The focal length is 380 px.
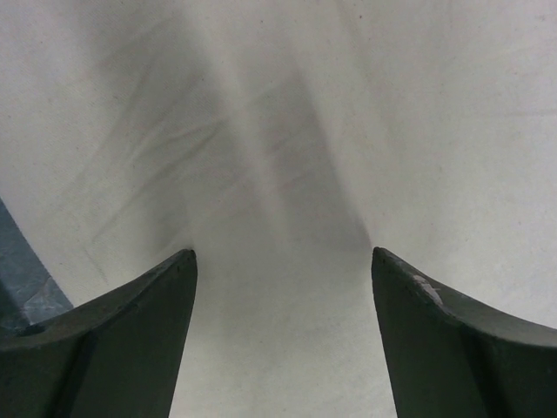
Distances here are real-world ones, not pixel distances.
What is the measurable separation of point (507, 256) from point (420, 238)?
41 millimetres

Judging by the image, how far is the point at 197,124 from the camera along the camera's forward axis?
13.8cm

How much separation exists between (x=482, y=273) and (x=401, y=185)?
0.179 ft

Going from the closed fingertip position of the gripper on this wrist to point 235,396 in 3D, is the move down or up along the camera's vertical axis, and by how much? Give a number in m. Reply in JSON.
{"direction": "down", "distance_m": 0.063}

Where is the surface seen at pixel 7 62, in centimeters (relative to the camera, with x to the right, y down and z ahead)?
(-9.3, -5.0, 12.9)

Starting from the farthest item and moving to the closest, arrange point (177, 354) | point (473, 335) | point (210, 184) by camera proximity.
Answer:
point (210, 184)
point (177, 354)
point (473, 335)

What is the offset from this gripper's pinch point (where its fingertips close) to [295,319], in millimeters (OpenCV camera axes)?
(6, 27, 8)

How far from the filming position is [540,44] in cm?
14.0

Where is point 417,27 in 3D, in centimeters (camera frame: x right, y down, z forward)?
(5.1, -6.6, 13.5)

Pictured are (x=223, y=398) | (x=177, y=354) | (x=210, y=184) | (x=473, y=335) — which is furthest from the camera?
(x=223, y=398)

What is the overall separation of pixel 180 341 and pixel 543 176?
0.507 ft

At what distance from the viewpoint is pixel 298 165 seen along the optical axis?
0.470ft

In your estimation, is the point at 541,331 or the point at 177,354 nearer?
the point at 541,331

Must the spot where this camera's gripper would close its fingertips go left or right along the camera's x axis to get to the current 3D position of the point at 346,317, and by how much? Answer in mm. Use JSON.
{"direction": "right", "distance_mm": 27}

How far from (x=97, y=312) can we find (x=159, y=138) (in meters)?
0.072

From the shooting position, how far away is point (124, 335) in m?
0.083

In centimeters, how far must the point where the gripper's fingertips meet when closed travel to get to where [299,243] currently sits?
0.9

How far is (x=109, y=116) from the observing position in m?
0.136

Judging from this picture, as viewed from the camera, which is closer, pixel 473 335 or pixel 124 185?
pixel 473 335

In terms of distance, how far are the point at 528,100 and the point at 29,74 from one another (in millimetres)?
185

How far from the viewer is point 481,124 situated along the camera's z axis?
0.474 feet

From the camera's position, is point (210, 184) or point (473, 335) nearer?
point (473, 335)

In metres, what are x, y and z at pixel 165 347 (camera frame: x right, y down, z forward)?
(-0.033, 0.040, 0.110)

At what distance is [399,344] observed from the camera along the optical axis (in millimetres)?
110

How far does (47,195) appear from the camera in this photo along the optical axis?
14.1cm

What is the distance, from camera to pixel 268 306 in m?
0.155

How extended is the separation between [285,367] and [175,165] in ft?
0.316
